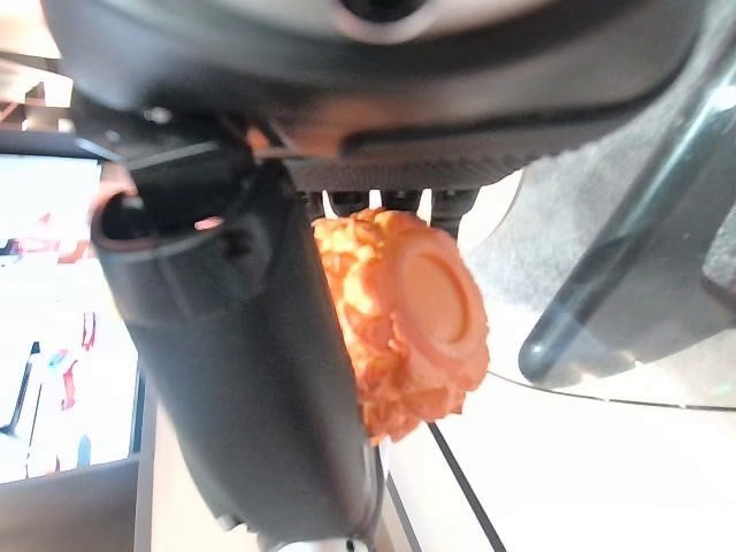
> Please verify whether the lens is less than 4.1 cm from the point at [591, 139]. Answer yes or no.
No.
> How far do you reckon the point at [404, 145] is from the point at [591, 139] in cm?
About 3.1 cm.
> Check if the point at [297, 512] is closer to camera than the point at [551, 106]. Answer yes or no.
No.
